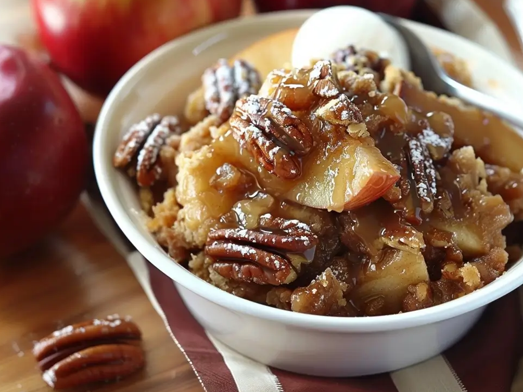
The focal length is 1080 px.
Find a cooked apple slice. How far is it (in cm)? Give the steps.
Position in the image: (313, 188)
Opposite edges: (179, 178), (398, 175)
Apparent size = √((398 − 179)² + (178 − 175)²) = 219 px
Real size ≈ 6.3 cm
Depth = focal length × real size ÷ apparent size = 1080 × 6.3 ÷ 219 = 31.1 cm
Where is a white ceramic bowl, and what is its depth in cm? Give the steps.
Position in the image: (294, 327)
Opposite edges: (97, 138), (520, 284)
Apparent size = √((520 − 97)² + (284 − 138)²) = 447 px
Real size ≈ 13.5 cm
Depth = focal length × real size ÷ apparent size = 1080 × 13.5 ÷ 447 = 32.6 cm
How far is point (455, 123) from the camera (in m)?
0.35
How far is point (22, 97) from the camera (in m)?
0.35
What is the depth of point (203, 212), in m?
0.32
